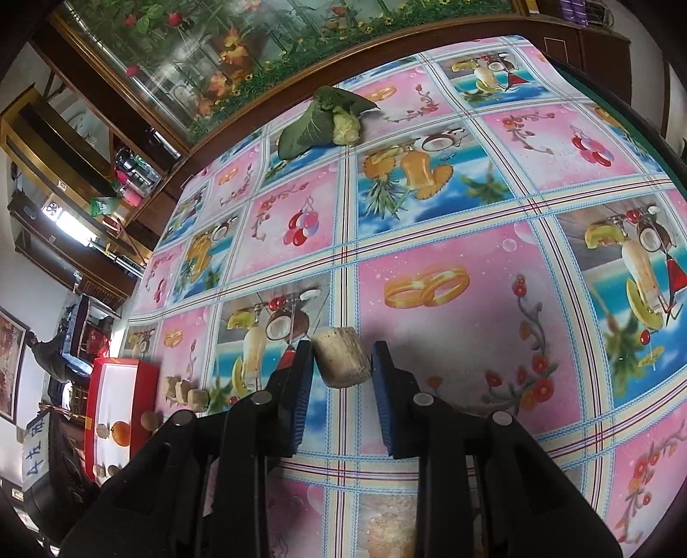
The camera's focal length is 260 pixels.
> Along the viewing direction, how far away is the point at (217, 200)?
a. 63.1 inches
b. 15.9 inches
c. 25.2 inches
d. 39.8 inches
b.
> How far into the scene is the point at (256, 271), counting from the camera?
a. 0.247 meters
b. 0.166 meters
a.
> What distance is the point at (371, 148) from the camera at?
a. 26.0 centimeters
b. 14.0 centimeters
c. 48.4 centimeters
a.
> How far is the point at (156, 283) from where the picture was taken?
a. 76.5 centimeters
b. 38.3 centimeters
b.
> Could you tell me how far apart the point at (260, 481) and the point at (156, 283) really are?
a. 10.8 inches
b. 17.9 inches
b.
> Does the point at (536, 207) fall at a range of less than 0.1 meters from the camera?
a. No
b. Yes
a.
